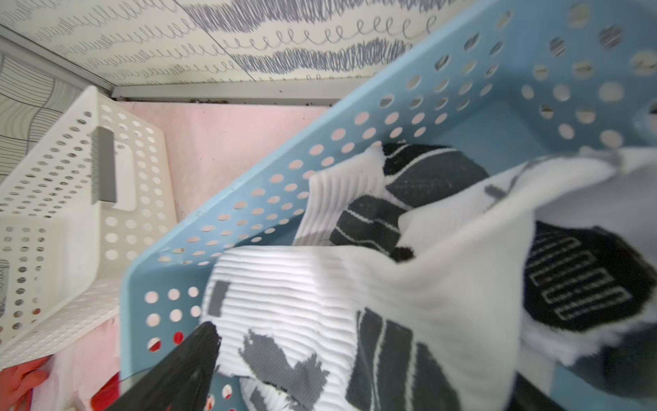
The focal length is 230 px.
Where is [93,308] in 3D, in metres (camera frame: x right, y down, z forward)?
(-0.234, 0.095, 0.230)

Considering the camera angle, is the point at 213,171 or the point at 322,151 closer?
the point at 322,151

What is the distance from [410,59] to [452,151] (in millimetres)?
51

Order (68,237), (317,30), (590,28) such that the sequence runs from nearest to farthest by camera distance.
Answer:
(590,28) → (317,30) → (68,237)

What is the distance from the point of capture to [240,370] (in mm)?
153

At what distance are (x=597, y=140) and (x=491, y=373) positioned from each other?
0.123m

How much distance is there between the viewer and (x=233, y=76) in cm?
29.4

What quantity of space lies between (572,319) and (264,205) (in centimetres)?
16.5

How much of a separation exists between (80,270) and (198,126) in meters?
0.272

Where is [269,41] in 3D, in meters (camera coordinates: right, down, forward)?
(-0.056, -0.144, 0.216)

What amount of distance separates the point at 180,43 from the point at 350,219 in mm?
277

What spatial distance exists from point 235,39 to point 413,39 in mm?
169

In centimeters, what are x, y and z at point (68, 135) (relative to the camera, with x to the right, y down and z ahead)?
(-32.0, -8.0, 27.9)

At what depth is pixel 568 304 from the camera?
103mm

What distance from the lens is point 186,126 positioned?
0.987 ft

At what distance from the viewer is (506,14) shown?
10.4 cm

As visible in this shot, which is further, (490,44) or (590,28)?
(490,44)

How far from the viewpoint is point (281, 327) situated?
143 mm

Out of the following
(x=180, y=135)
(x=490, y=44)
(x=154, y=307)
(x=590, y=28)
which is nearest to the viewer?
(x=590, y=28)

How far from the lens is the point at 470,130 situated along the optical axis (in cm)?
16.4

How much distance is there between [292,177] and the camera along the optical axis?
0.145 meters

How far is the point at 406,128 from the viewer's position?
14.9cm

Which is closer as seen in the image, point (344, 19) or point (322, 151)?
point (322, 151)
